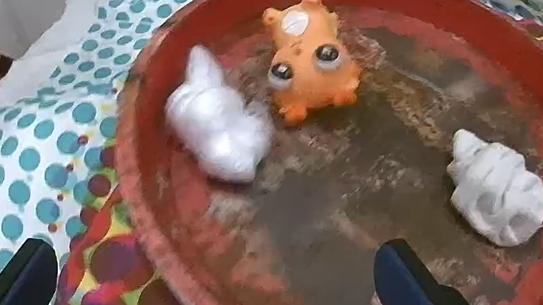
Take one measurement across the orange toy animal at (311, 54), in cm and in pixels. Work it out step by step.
Physical size ≈ 4.9 cm
Opposite edges: (268, 74), (340, 42)
Size in pixels = √((340 − 268)² + (74 − 42)²) = 79 px
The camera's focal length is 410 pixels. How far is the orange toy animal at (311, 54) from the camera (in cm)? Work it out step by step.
Depth = focal length × physical size / size in pixels = 410 × 4.9 / 79 = 25.4 cm
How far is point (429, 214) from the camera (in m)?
0.211
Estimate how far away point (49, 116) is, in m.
0.408
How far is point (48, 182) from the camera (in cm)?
37.7
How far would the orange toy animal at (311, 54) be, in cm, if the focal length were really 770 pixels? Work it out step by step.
Depth = focal length × physical size / size in pixels = 770 × 4.9 / 79 = 47.8 cm
